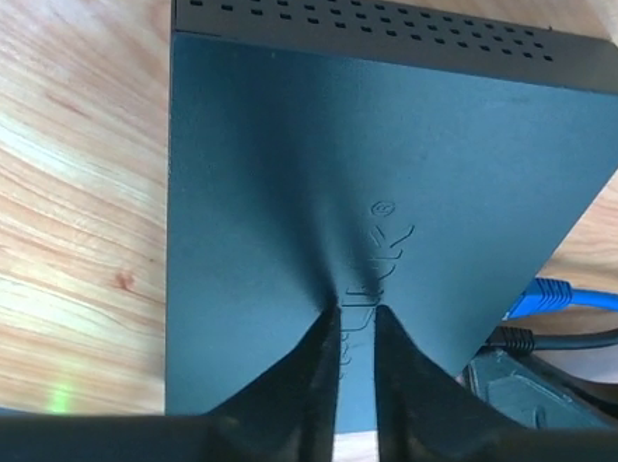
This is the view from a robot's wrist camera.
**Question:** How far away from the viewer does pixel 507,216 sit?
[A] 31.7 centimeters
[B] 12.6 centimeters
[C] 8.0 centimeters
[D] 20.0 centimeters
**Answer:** B

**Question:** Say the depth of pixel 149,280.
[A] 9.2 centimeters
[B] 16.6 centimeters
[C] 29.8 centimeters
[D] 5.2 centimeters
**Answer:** B

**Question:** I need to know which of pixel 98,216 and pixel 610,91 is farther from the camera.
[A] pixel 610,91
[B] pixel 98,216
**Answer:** B

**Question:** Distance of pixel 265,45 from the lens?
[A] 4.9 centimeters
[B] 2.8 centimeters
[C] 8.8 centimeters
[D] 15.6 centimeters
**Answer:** C

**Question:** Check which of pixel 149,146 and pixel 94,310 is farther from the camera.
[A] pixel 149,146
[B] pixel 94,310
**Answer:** B

